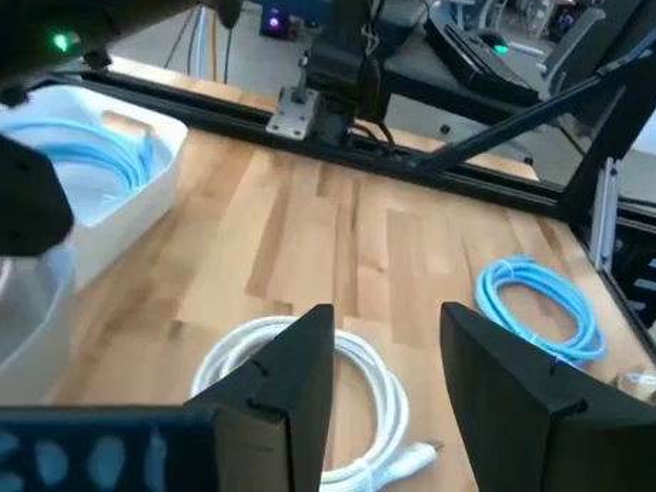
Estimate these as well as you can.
Query: Is the white bin @ 116,220 less than 20 cm from the gripper's fingertips?
Result: no
